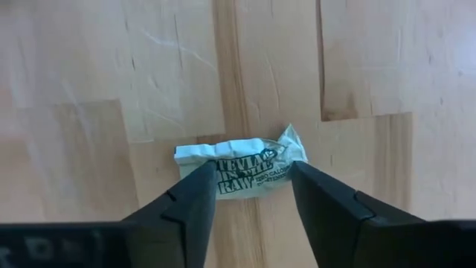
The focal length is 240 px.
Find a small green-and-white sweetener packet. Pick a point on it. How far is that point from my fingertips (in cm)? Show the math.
Where the fingertips would meet: at (260, 174), depth ≈ 10.9 cm
Small green-and-white sweetener packet: at (255, 159), depth ≈ 10.0 cm
Forward = object depth − fingertip depth = 10.0 − 10.9 = -0.9 cm
Right of the fingertips ≈ -0.3 cm
Down from the fingertips ≈ -0.8 cm
Straight-line distance = √(forward² + right² + down²) = √((-0.9)² + (-0.3)² + (-0.8)²) = 1.2 cm
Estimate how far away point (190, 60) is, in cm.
9.8
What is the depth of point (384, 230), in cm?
5.0
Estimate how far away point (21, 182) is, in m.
0.102
